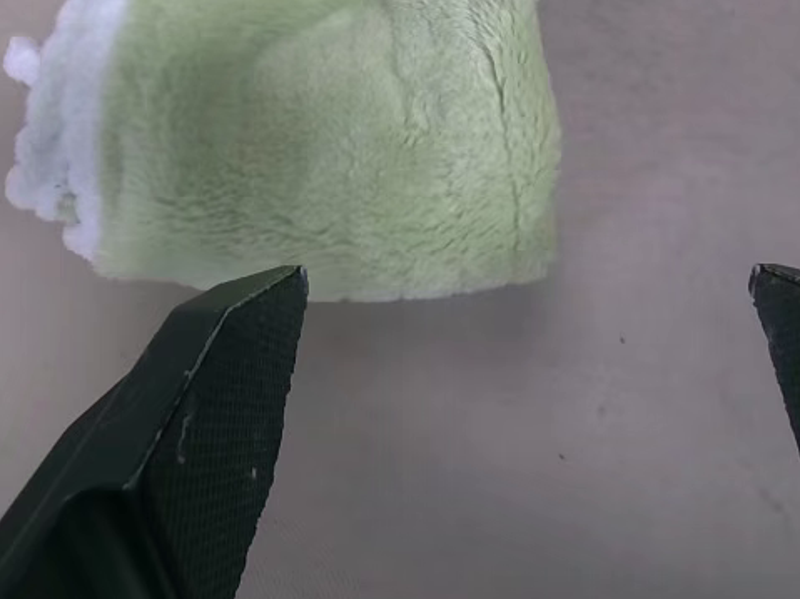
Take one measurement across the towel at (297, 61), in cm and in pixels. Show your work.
True size ≈ 12.8 cm
Opposite edges: (5, 61), (543, 61)
Size in pixels = 543 - 5 = 538 px
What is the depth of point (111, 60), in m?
0.131
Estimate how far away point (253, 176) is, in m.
0.130
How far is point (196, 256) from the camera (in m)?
0.130
